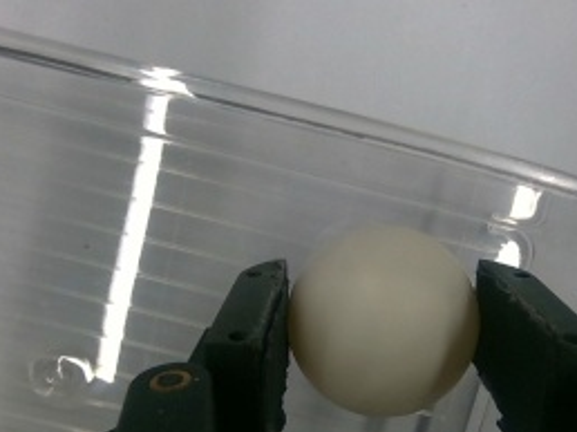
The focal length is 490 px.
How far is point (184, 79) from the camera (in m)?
0.140
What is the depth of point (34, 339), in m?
0.150
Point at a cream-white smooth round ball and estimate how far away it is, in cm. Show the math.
Pixel: (383, 307)
Endpoints: (289, 321), (477, 321)
Size in pixels = 477 - 289 = 188 px
Real size ≈ 3.6 cm
Depth = focal length × real size / size in pixels = 490 × 3.6 / 188 = 9.4 cm
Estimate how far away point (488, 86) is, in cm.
14.1
